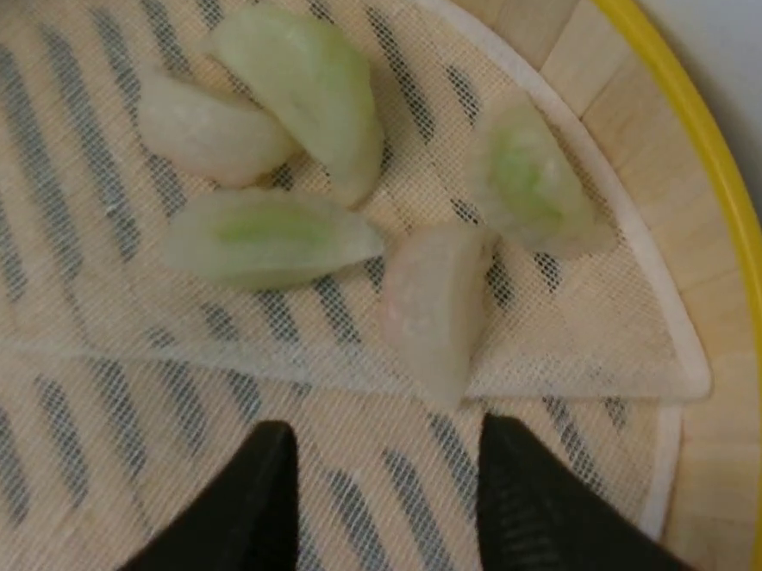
**Planning a pinch grasp on the pinkish dumpling located at column 434, row 307: how wide is it?**
Approximately 0.028 meters

**The pinkish dumpling located at column 434, row 307 — how long is it?**
Approximately 0.046 meters

**Guess how far the pinkish dumpling located at column 434, row 307 is from the lens.**
Approximately 0.200 meters

